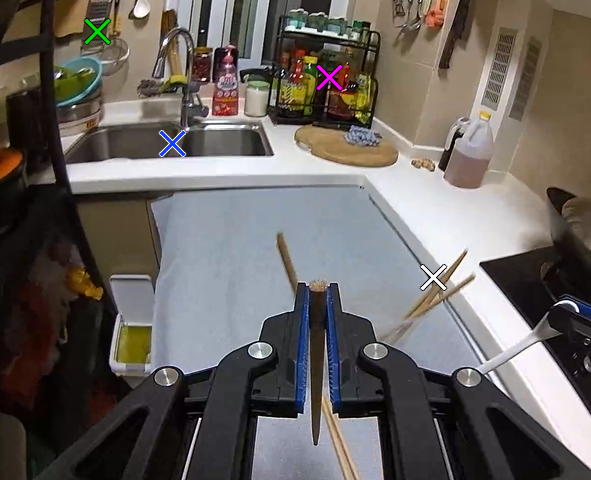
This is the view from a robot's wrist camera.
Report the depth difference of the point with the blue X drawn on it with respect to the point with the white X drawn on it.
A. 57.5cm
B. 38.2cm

B

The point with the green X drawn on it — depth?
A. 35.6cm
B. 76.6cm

B

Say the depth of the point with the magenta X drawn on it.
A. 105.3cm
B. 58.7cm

A

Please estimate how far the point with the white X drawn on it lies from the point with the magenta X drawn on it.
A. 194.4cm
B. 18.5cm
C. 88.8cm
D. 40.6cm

C

